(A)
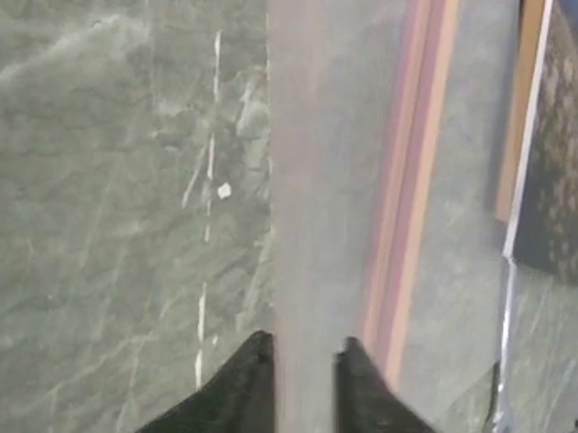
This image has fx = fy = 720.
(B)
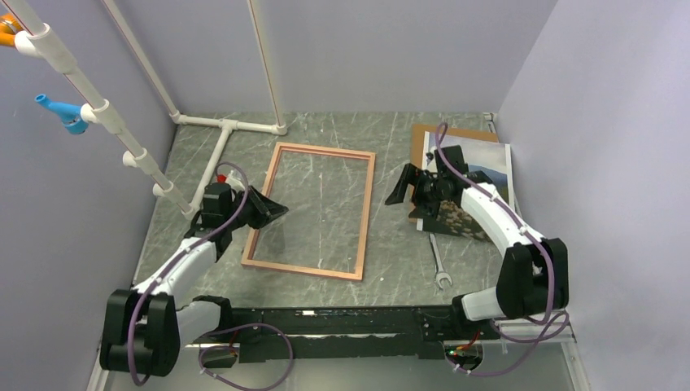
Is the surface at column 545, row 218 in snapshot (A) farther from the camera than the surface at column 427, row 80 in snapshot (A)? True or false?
true
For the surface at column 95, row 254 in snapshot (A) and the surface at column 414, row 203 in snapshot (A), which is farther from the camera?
surface at column 414, row 203 in snapshot (A)
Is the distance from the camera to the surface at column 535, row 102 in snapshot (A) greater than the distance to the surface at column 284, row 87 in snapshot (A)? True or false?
true
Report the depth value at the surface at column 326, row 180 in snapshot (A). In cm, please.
34.6
